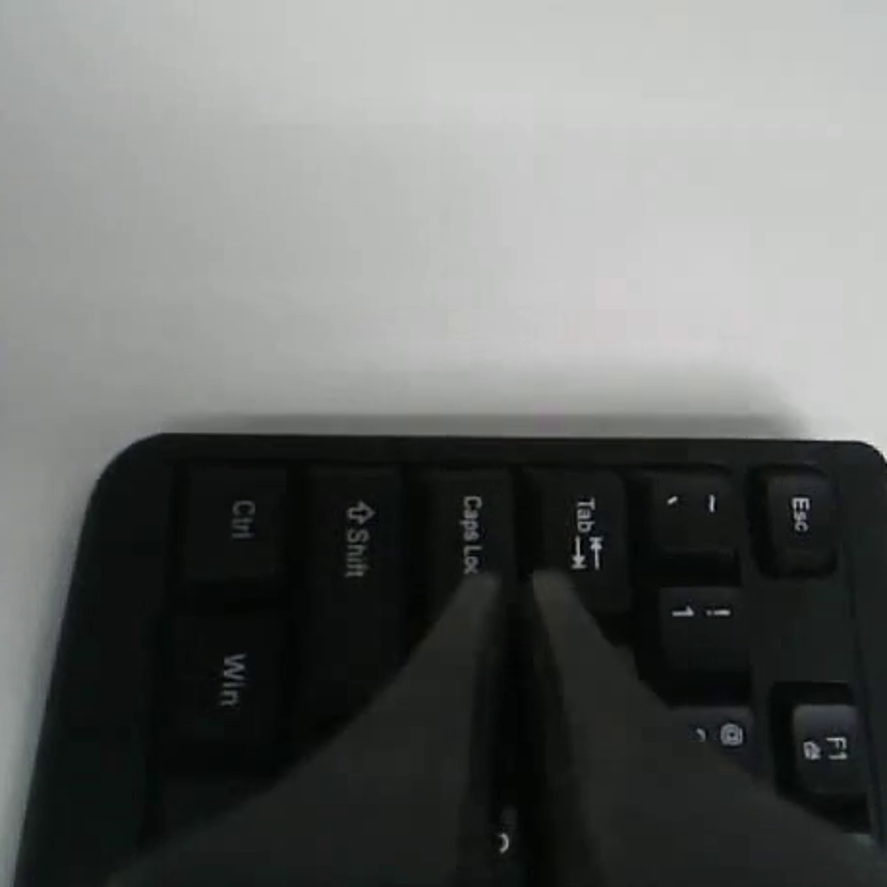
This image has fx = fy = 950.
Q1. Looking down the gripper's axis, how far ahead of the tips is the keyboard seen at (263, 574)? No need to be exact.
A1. 34 millimeters

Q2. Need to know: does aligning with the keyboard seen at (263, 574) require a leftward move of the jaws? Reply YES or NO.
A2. YES

